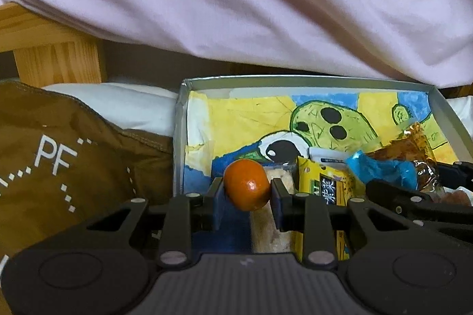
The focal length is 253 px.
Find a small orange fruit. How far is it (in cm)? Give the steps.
Location: (246, 189)
Edges: (236, 160), (255, 209)
Apparent size = √((255 - 236)² + (209 - 160)²) = 53 px
Real size ≈ 3.1 cm
Depth = focal length × real size / apparent size = 253 × 3.1 / 53 = 14.8 cm
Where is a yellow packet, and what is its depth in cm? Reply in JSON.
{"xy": [323, 186], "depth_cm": 17.6}
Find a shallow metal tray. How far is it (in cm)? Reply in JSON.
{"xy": [306, 82], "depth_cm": 27.6}
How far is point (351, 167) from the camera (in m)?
0.190
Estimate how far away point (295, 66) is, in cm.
25.5
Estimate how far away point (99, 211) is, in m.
0.155
